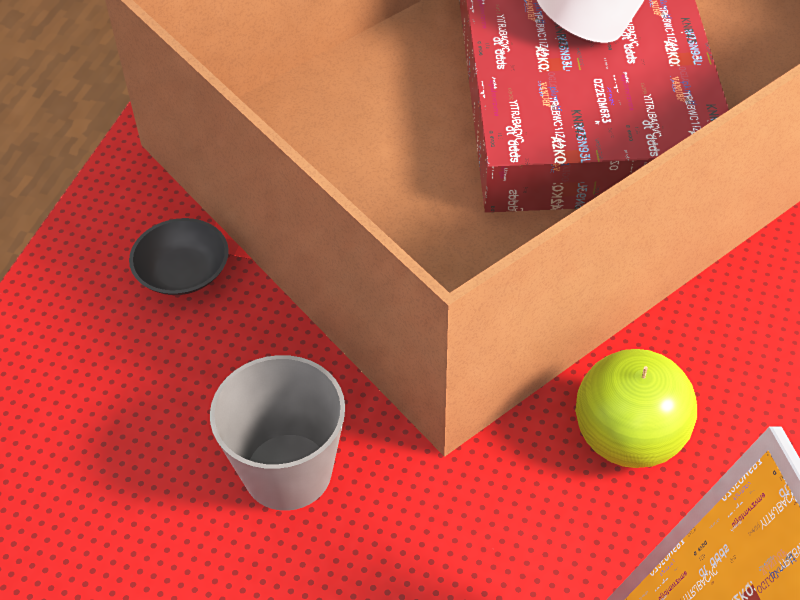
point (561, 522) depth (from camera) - 32.3 in
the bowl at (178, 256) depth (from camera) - 38.0 in
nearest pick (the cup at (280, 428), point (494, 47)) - the cup at (280, 428)
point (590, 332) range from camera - 34.9 in
